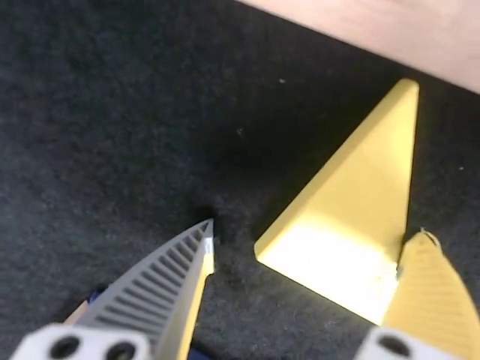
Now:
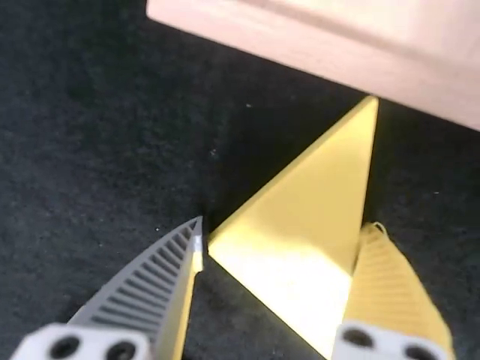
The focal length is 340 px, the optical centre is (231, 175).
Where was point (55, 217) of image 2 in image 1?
[51, 206]
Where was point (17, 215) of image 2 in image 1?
[3, 207]
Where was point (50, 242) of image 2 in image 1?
[45, 235]
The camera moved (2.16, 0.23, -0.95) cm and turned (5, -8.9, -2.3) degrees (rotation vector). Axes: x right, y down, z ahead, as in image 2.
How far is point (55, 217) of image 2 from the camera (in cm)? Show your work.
Match in image 1: (51, 206)
Lens distortion: small
Without the rotation = (51, 206) rotated by (-5, 8.9, 2.3) degrees = (111, 227)
Shift in x = 111 - 55 = 56 px
Pixels from centre = 111 - 231 = -120 px
Depth = (focal length * move right - pixels from centre * move ahead) / shift = (340 * 2.16 - (-120) * (-0.95)) / 56 = (734.4 - 114) / 56 = 620.4 / 56 = 11.1 cm
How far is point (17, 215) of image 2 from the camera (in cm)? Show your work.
Match in image 1: (3, 207)
Lens distortion: small
Without the rotation = (3, 207) rotated by (-5, 8.9, 2.3) degrees = (69, 226)
Shift in x = 69 - 17 = 52 px
Pixels from centre = 69 - 231 = -162 px
Depth = (focal length * move right - pixels from centre * move ahead) / shift = (340 * 2.16 - (-162) * (-0.95)) / 52 = (734.4 - 153.9) / 52 = 580.5 / 52 = 11.2 cm
